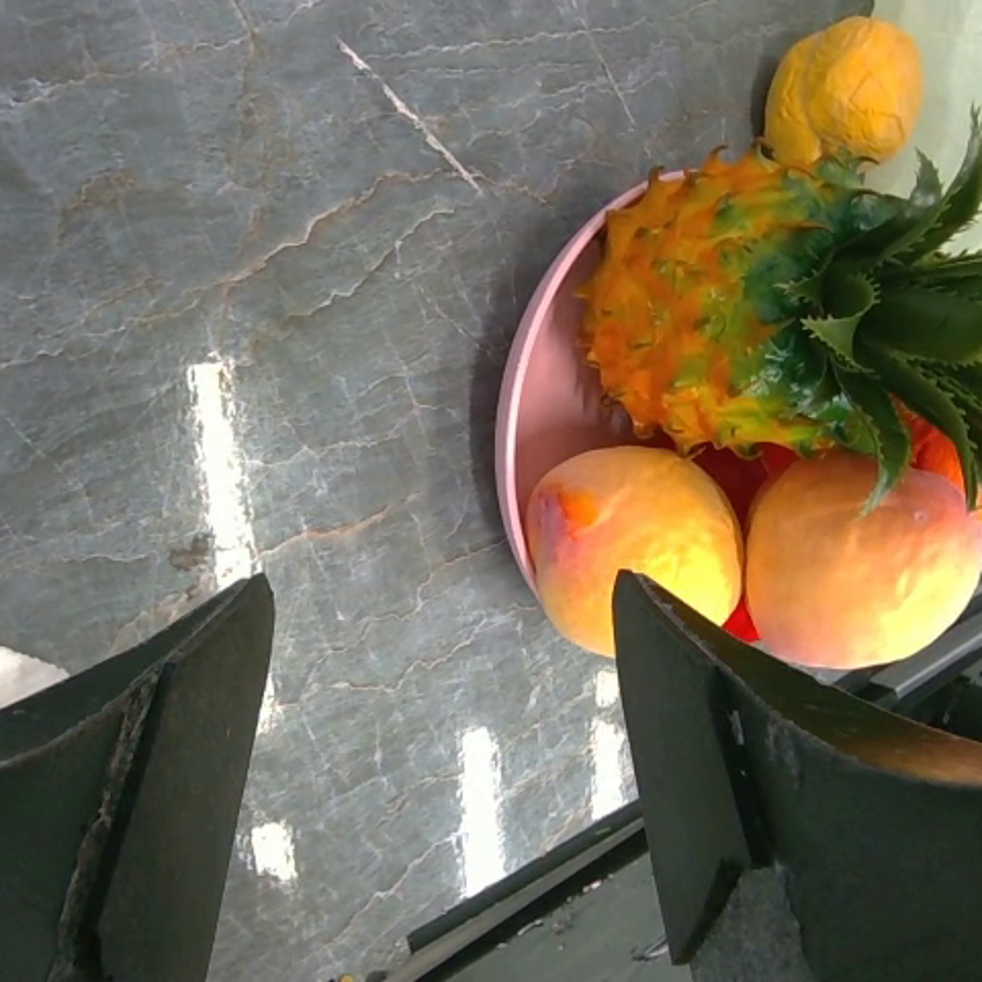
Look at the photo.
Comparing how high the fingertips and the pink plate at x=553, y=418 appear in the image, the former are lower.
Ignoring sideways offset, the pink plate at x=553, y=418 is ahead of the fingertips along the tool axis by 14 cm.
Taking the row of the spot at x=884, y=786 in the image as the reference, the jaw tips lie above it.
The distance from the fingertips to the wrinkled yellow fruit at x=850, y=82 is 30 cm.
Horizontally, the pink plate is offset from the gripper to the right.
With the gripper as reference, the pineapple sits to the right.
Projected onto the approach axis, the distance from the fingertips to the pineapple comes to 10 cm.
